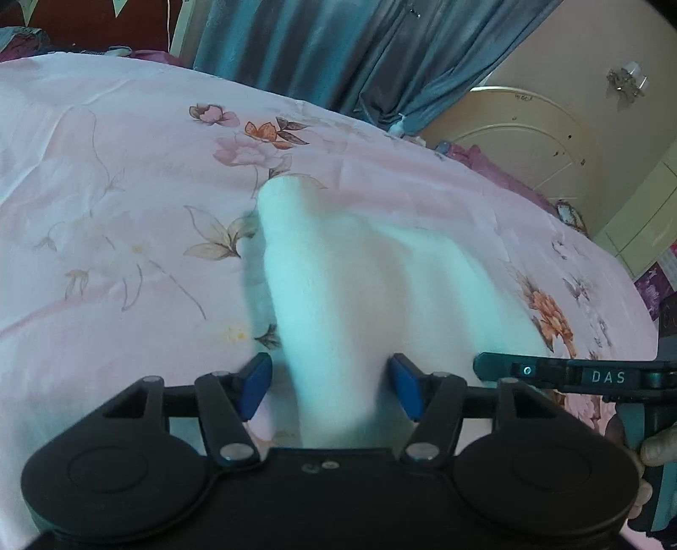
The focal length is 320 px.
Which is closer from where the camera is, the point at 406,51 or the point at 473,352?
the point at 473,352

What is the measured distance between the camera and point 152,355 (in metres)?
0.134

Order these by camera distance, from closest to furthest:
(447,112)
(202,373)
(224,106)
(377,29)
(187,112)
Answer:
(202,373) → (187,112) → (224,106) → (377,29) → (447,112)

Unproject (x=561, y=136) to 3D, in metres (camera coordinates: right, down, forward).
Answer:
(1.457, -0.961, 1.429)

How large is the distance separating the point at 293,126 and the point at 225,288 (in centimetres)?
22.6

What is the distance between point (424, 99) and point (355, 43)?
1.466 ft

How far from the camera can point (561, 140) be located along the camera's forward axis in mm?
1450

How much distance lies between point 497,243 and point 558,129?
182.2cm

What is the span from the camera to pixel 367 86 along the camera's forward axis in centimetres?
124.2

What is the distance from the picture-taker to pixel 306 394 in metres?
0.134

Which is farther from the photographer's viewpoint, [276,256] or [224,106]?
[224,106]

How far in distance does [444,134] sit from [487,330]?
1.631 m

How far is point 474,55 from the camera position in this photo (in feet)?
3.650

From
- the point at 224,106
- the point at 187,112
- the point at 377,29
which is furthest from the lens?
the point at 377,29

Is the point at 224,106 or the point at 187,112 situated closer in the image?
the point at 187,112

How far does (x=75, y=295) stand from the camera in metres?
0.129

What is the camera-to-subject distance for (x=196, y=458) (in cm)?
5.5

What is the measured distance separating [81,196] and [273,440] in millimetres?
203

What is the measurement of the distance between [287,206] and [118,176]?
135mm

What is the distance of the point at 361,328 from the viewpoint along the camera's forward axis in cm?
14.7

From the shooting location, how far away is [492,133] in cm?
147.1

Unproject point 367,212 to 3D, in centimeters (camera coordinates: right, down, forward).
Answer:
(3.2, -6.8, 27.7)

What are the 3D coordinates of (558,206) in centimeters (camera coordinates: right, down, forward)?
(167.4, -60.4, 183.5)
